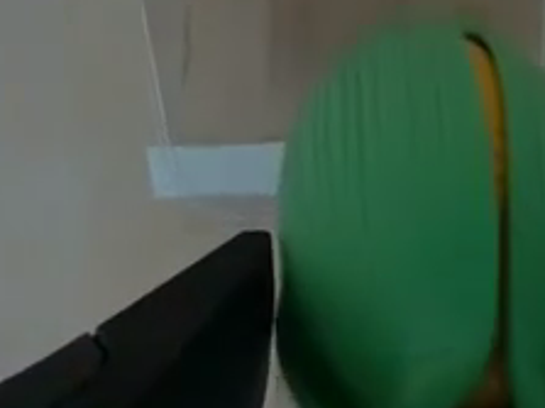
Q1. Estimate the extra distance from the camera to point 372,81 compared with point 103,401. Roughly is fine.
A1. approx. 3 cm

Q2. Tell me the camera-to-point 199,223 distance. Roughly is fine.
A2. approx. 18 cm

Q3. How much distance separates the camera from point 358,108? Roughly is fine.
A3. approx. 10 cm

